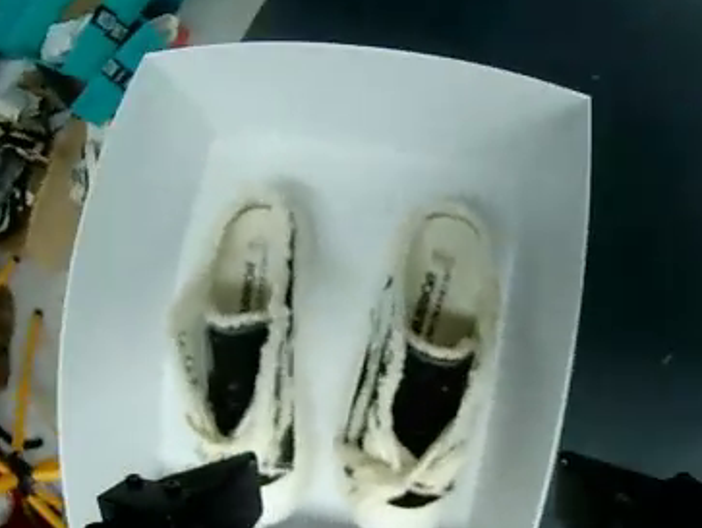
The difference in camera distance, the spot at <302, 182> minus the white shoebox at <540, 327>, is 0.124 meters.
For the spot at <540, 144> versus the spot at <200, 231>, closer to the camera is the spot at <540, 144>.
Looking at the spot at <176, 213> and the spot at <227, 416>, the one further back is the spot at <176, 213>.
Seen from the camera, the spot at <534, 186> lies at a depth of 0.294 meters.
